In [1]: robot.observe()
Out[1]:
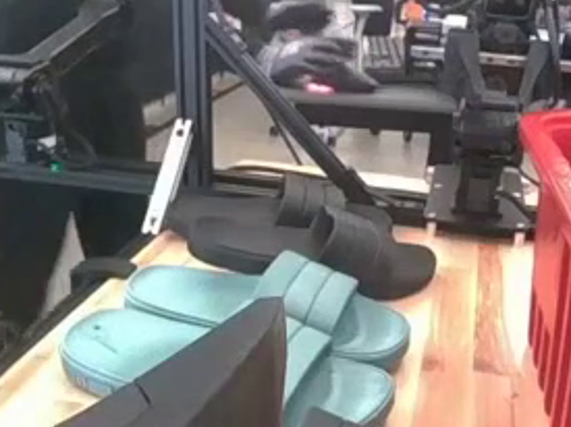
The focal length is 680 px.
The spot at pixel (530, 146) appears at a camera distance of 493mm.
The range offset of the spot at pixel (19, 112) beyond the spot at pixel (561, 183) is 497mm.
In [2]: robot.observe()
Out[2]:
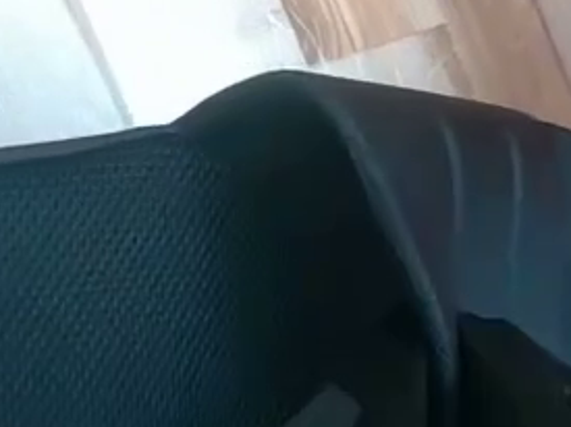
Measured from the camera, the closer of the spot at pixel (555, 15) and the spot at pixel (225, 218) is the spot at pixel (225, 218).
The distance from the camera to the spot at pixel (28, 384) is 116mm.
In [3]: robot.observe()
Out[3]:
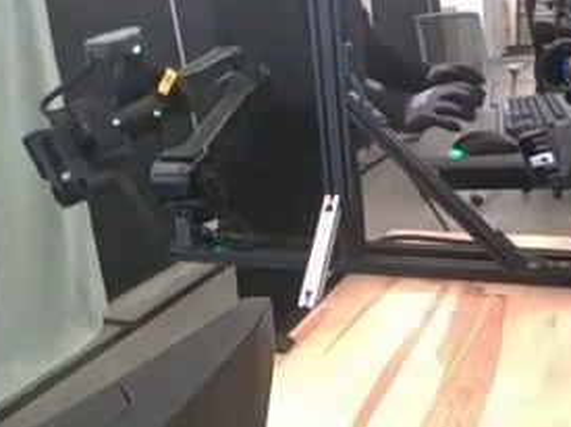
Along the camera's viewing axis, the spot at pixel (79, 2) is 2812mm out.
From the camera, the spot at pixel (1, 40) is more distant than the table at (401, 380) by 1860mm.
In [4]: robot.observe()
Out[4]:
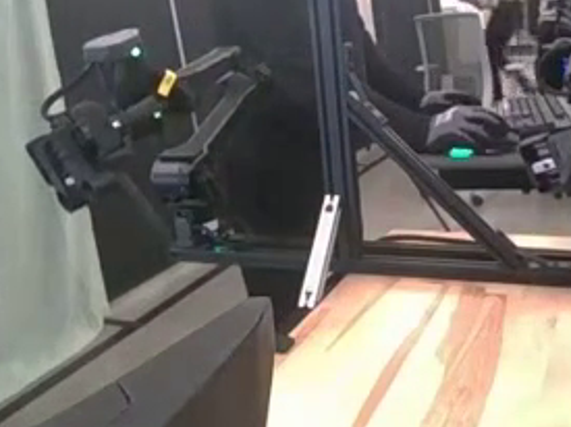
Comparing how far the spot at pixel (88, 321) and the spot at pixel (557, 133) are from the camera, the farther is the spot at pixel (88, 321).
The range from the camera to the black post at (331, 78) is 815mm.
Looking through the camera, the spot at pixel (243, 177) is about 1019mm away.
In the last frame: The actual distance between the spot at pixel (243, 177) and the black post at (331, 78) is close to 259mm.
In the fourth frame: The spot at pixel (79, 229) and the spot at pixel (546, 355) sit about 2428mm from each other.
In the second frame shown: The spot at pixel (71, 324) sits 119mm from the camera.
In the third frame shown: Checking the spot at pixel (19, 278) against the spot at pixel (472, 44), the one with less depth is the spot at pixel (19, 278).
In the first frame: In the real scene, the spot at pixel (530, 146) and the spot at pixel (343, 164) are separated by 357mm, point to point.
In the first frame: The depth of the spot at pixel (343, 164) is 832mm.
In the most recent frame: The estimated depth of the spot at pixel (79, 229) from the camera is 2808mm.
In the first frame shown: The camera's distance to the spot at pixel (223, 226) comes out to 701mm.
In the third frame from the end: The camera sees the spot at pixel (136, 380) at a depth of 124mm.
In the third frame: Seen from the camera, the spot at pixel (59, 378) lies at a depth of 2519mm.
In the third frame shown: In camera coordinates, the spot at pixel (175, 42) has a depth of 3335mm.
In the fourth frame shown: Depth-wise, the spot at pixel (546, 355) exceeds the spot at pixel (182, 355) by 541mm.
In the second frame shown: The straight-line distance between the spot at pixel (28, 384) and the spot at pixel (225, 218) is 44mm.
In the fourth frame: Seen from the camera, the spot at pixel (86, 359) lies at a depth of 2635mm.
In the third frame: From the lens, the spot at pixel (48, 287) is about 2664mm away.
